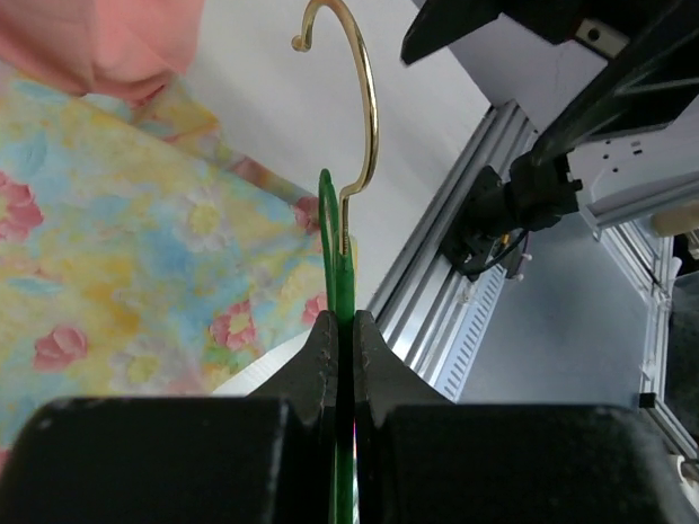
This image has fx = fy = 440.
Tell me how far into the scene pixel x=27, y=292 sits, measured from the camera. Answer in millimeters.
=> 271 millimeters
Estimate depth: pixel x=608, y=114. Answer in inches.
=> 7.0 inches
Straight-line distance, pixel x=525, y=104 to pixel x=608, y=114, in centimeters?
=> 69.9 centimeters
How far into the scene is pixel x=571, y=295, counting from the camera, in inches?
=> 28.7 inches
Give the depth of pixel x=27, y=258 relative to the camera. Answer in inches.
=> 10.4 inches
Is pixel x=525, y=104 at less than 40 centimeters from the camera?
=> No
